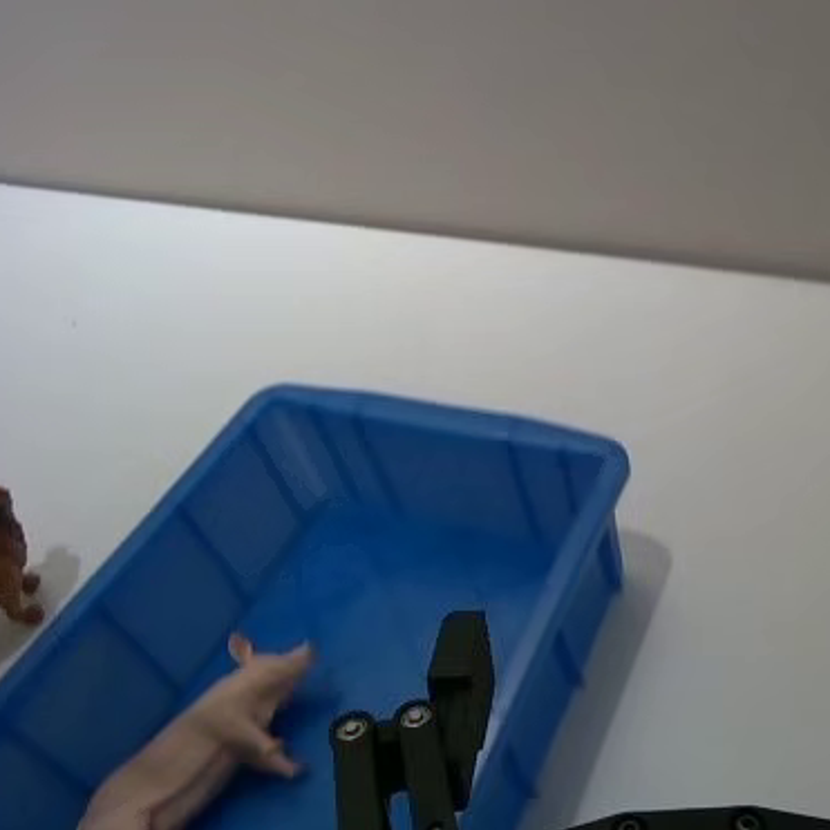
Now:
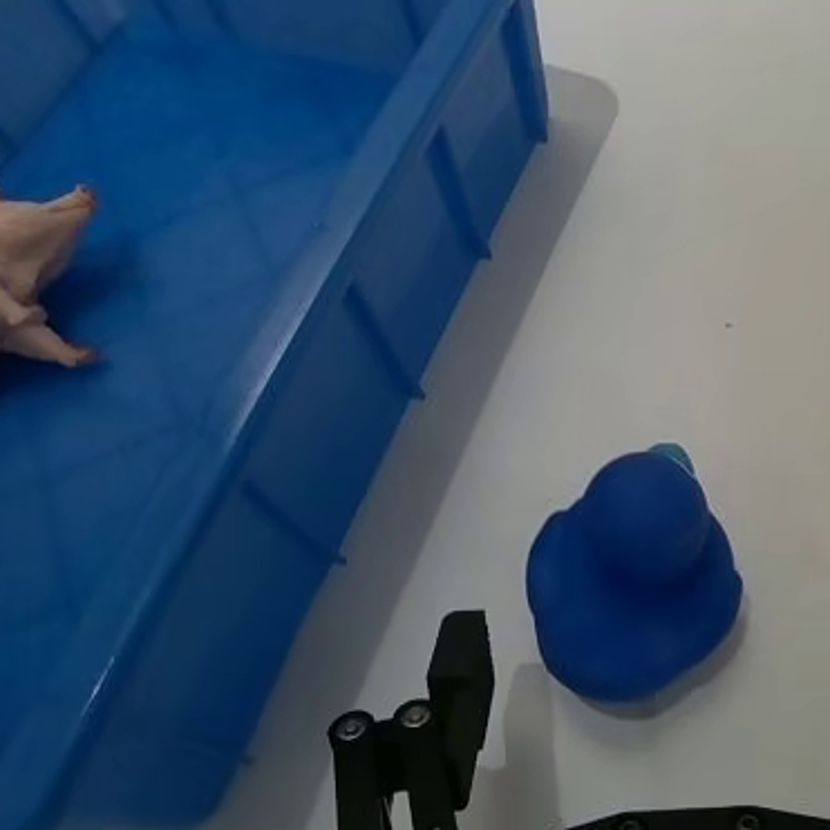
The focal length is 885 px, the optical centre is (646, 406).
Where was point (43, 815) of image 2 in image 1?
out of view
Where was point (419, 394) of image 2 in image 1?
[534, 795]
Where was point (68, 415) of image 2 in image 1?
[285, 814]
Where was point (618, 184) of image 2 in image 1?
[674, 622]
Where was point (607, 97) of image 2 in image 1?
[663, 552]
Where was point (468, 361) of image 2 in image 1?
[570, 767]
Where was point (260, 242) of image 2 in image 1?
[420, 673]
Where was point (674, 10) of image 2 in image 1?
[710, 481]
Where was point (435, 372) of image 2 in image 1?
[547, 777]
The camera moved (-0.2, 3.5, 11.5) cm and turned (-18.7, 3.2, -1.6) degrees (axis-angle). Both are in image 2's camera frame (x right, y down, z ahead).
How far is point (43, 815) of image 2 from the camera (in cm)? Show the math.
Same point in image 1: out of view, so can't triangulate
Depth by eye ≈ 12.8 cm
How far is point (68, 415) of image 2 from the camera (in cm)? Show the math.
Same point in image 1: (285, 814)
Lens distortion: small
Corrected for the turn = (285, 814) rotated by (18.7, -3.2, 1.6) degrees = (253, 495)
Shift in x = 253 - 68 = 185 px
Pixels from centre = 253 - 646 = -393 px
Depth = (focal length · move right - pixels from centre · move ahead) / shift = (885 · (-0.2) - (-393) · 11.5) / 185 = (-177 - (-4519.5)) / 185 = 4342.5 / 185 = 23.5 cm
